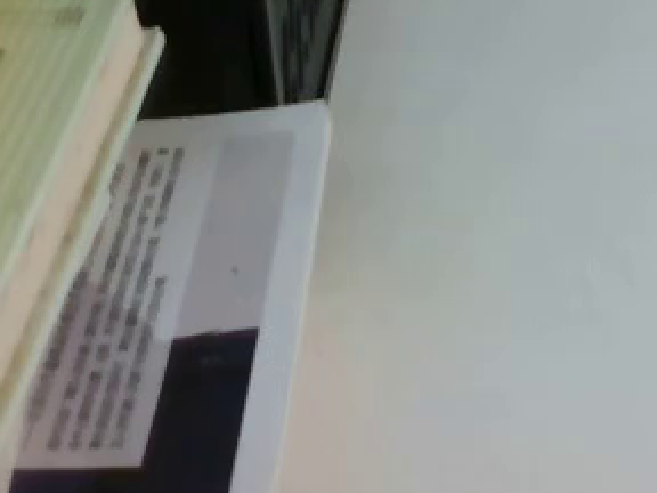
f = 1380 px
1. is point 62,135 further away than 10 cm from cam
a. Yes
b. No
a
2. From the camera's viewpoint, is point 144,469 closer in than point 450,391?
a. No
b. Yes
b
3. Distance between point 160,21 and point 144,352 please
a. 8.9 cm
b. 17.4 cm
a
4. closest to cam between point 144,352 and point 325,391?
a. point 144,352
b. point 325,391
a
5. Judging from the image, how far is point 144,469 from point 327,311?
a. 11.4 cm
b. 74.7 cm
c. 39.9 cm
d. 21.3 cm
a
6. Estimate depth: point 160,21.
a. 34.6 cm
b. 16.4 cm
a
